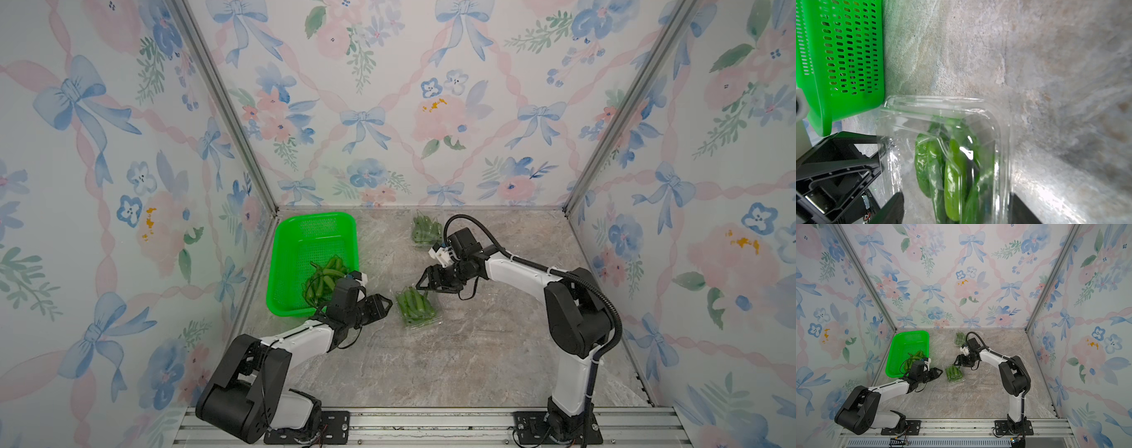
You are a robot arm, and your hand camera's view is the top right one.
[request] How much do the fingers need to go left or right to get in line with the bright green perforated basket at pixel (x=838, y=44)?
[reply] 0.158 meters to the left
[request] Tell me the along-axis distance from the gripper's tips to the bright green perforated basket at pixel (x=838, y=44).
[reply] approx. 0.145 meters
